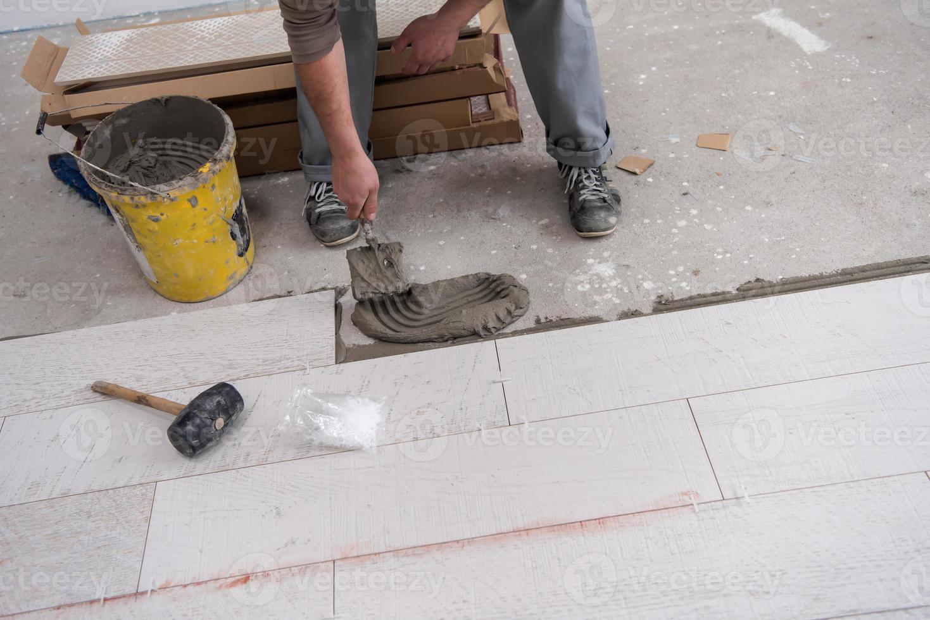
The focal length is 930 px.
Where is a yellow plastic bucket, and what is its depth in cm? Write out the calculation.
Position in the image: (175, 194)
Opposite edges: (138, 103), (216, 295)
Apparent span = sqrt((216 - 138)**2 + (295 - 103)**2) = 207 px
Real span ~ 43.7 cm
Depth = focal length * real span / apparent span = 930 * 43.7 / 207 = 196.3 cm
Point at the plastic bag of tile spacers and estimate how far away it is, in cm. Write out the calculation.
Position in the image: (335, 419)
Opposite edges: (285, 415), (383, 424)
Apparent span = sqrt((383 - 285)**2 + (424 - 415)**2) = 98 px
Real span ~ 18.3 cm
Depth = focal length * real span / apparent span = 930 * 18.3 / 98 = 173.7 cm
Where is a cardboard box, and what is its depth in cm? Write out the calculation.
Position in the image: (202, 83)
Opposite edges: (39, 91), (485, 61)
Apparent span = sqrt((485 - 39)**2 + (91 - 61)**2) = 447 px
Real span ~ 102.5 cm
Depth = focal length * real span / apparent span = 930 * 102.5 / 447 = 213.3 cm
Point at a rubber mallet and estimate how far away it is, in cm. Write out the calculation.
Position in the image: (190, 415)
Opposite edges: (90, 386), (232, 422)
Apparent span = sqrt((232 - 90)**2 + (422 - 386)**2) = 146 px
Real span ~ 26.6 cm
Depth = focal length * real span / apparent span = 930 * 26.6 / 146 = 169.4 cm
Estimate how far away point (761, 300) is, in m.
1.851
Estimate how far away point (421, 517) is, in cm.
161.0
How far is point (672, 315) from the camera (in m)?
1.850
